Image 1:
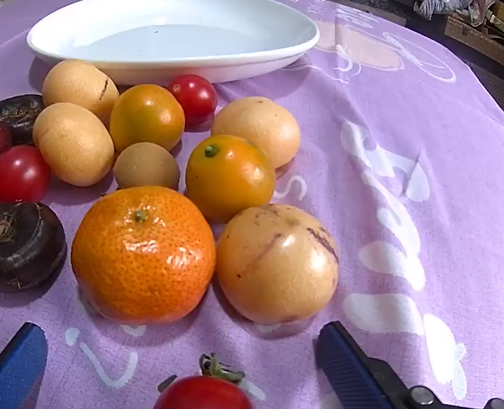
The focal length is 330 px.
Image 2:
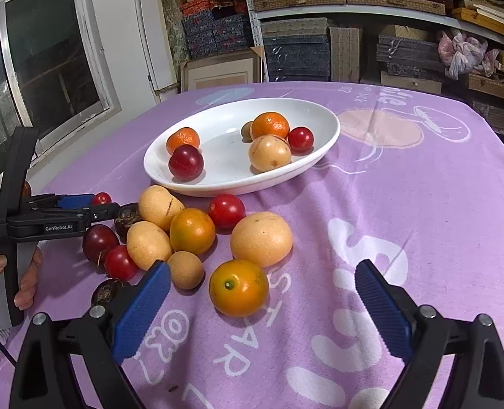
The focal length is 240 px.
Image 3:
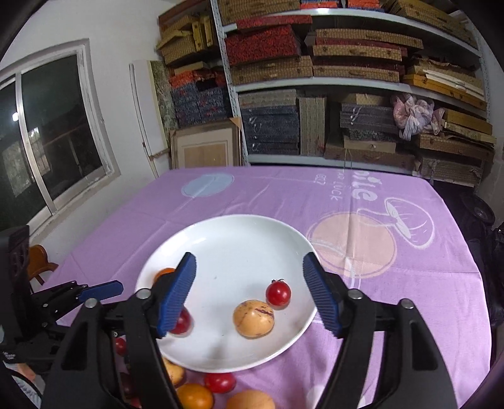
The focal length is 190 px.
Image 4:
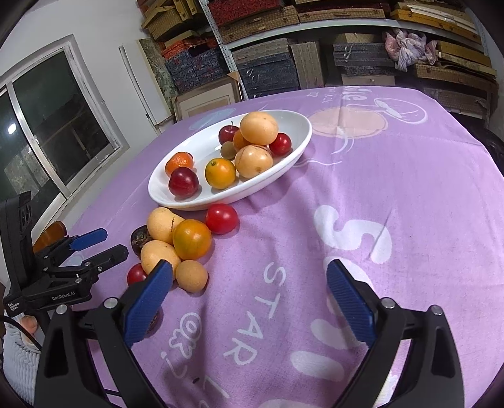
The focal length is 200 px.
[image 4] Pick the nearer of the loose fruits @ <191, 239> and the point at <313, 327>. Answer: The point at <313, 327> is nearer the lens.
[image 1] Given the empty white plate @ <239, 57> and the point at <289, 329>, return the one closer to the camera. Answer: It looks like the point at <289, 329> is nearer.
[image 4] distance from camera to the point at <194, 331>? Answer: 13.3 cm.
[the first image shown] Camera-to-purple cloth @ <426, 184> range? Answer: It's roughly 19.8 cm from the lens.
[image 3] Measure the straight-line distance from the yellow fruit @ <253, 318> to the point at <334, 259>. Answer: That's roughly 16.2 cm.
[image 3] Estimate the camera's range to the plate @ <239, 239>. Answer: Approximately 32.4 cm.
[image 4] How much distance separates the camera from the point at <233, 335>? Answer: The camera is 12.3 cm from the point at <233, 335>.
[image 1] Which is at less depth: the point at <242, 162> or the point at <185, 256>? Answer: That's the point at <185, 256>.
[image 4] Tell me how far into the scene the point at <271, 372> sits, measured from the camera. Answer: I'd estimate 9.6 cm.
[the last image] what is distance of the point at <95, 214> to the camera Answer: 38.8 cm from the camera.
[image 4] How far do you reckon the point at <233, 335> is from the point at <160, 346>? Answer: They're about 7.2 cm apart.
